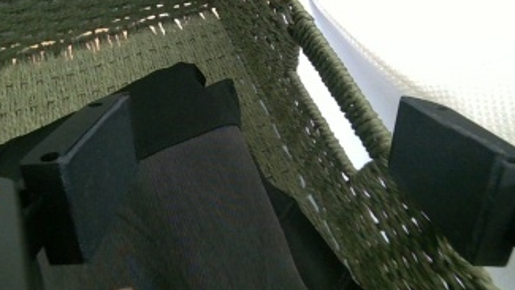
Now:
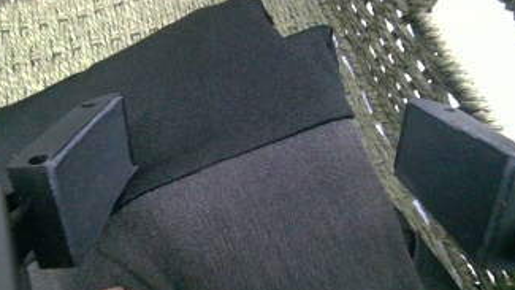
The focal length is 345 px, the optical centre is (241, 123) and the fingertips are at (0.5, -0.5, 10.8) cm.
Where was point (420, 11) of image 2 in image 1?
[290, 70]
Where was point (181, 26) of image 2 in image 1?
[144, 80]
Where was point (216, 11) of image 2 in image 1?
[166, 72]
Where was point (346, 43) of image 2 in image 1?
[261, 91]
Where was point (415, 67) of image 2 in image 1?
[294, 103]
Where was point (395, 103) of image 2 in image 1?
[290, 129]
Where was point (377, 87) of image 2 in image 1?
[281, 120]
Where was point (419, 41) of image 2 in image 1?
[293, 88]
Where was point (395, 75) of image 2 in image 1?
[286, 110]
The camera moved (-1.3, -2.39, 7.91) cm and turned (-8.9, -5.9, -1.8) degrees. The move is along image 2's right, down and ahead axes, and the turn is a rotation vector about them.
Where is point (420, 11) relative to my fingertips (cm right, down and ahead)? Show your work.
In image 1: (290, 70)
Lens distortion: small
With the camera's turn undone = (290, 70) rotated by (8.9, 5.9, 1.8) degrees = (332, 14)
Disparity in x = 332 - 420 = -88 px
Pixels from centre = 332 - 241 = 91 px
Depth = (focal length * move right - pixels from centre * move ahead) / disparity = (345 * (-1.3) - 91 * 7.91) / (-88) = (-448.5 - 719.81) / (-88) = -1168.31 / (-88) = 13.3 cm
Right of the camera = (x - centre x) * depth / focal length = (420 - 241) * 13.3 / 345 = 6.9 cm
Down from the camera = (y - centre y) * depth / focal length = (11 - 123) * 13.3 / 345 = -4.3 cm
Offset = (right, down, depth) - fingertips = (6.9, -4.3, 13.3) - (0.5, -0.5, 10.8) = (6.4, -3.8, 2.5) cm
Would closing now pinch that exact spot? no
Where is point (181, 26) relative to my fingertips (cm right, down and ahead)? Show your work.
In image 1: (144, 80)
Lens distortion: small
With the camera's turn undone = (144, 80) rotated by (8.9, 5.9, 1.8) degrees = (181, 23)
Disparity in y = 23 - 26 = -3 px, too small to triangulate
Depth ~ 14.1 cm
Right of the camera = (x - centre x) * depth / focal length = (181 - 241) * 14.1 / 345 = -2.5 cm
Down from the camera = (y - centre y) * depth / focal length = (26 - 123) * 14.1 / 345 = -4.0 cm
Offset = (right, down, depth) - fingertips = (-2.5, -4.0, 14.1) - (0.5, -0.5, 10.8) = (-3.0, -3.5, 3.3) cm
Would closing now pinch that exact spot? no
